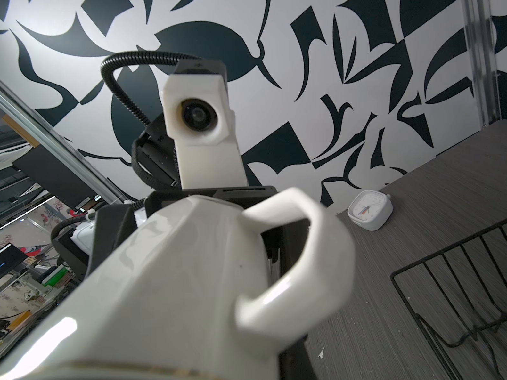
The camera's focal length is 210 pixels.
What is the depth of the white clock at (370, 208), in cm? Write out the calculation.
Physical size ≈ 9.8 cm
Endpoints: (359, 225), (382, 192)
Size in the image = sqrt((382 - 359)^2 + (225 - 192)^2) = 40 px
Distance = focal length * physical size / size in the image = 210 * 9.8 / 40 = 51.5 cm
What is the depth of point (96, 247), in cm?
11.7
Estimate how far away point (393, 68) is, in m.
0.550
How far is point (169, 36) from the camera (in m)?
0.498
